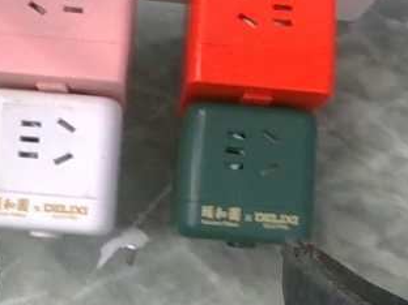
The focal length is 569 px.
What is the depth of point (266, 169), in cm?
22.7
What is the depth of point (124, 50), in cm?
22.4
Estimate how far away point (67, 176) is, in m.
0.227
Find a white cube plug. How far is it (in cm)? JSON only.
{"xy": [47, 179], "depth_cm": 22.6}
